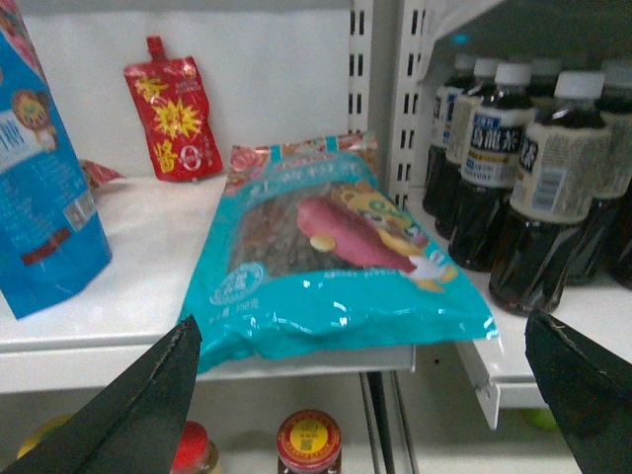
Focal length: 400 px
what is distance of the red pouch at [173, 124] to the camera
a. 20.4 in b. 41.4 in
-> a.
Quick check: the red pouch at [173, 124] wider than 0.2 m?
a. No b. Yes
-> a.
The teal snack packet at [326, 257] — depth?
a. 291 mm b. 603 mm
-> a.
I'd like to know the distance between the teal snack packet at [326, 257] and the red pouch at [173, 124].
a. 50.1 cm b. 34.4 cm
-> b.
